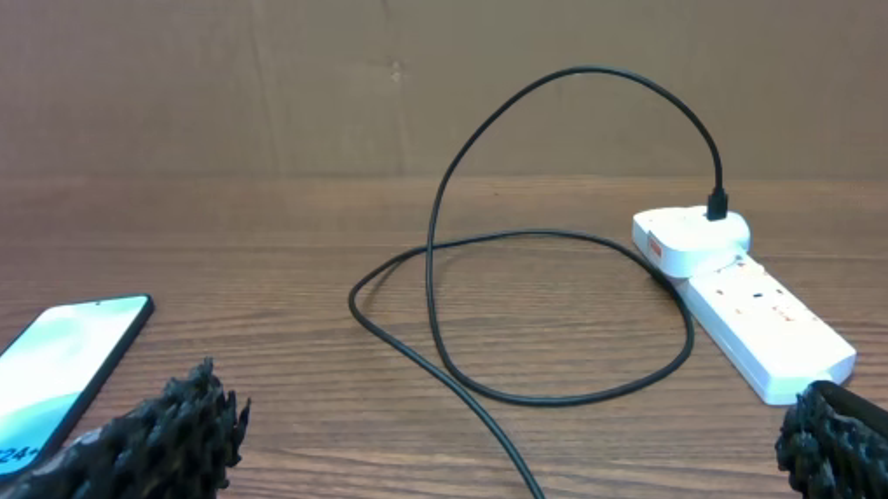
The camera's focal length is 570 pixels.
Question: How far apart sideways are the gripper tips and the phone, and in what direction? Reply in plain English.
Answer: My estimate is 30.0 cm left.

Question: Measured only along the gripper's pointing direction, how far away from the fingertips is the phone? Reply in plain English.
Answer: About 19.0 cm.

